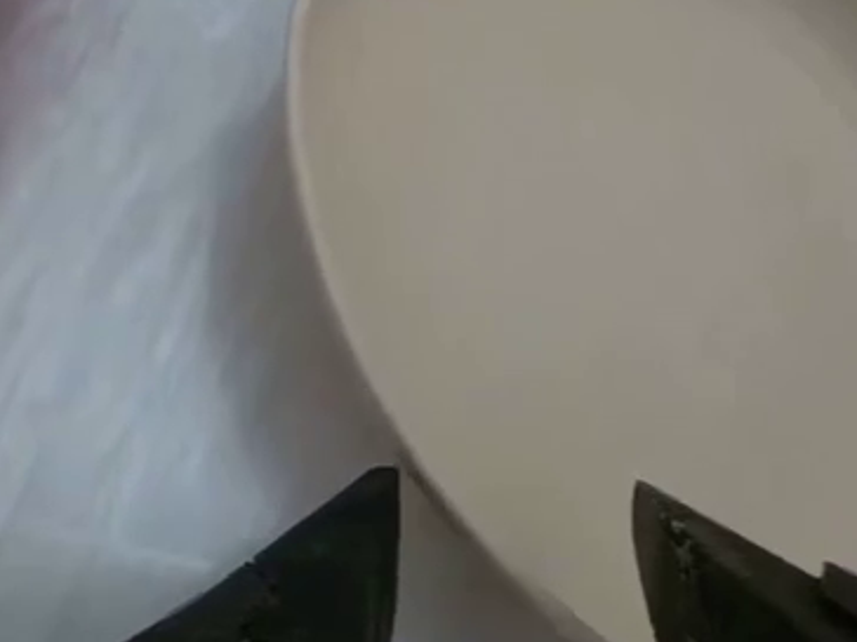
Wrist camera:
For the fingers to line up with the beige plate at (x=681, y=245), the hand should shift 5.0 cm right.
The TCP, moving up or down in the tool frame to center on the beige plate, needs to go 1.8 cm up.
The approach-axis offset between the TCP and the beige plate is 8.7 cm.
